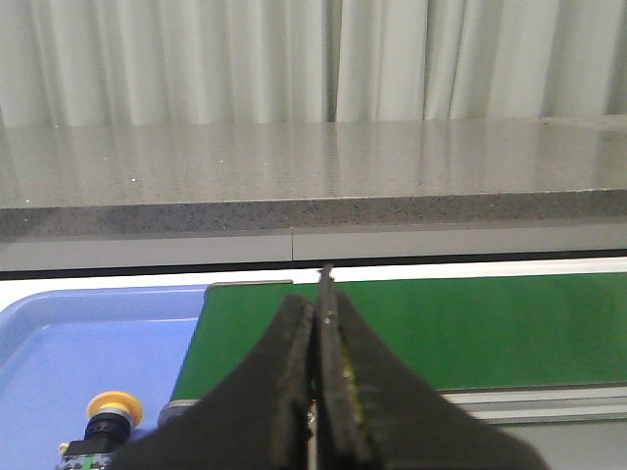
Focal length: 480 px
Q: Which is farther out, the surface at 515,224 or the surface at 204,66?
A: the surface at 204,66
Q: yellow-headed dark push-button visible? Return a boolean.
A: true
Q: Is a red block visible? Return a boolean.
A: false
Q: Give the pixel coordinates of a blue plastic tray. (Use 'none' if it's out of view.)
A: 89,333
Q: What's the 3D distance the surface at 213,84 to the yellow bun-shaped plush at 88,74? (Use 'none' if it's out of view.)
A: none
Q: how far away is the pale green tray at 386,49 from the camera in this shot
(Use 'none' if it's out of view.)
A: none
Q: Is the surface at 236,278 out past 40 centimetres from the camera? Return a boolean.
A: true
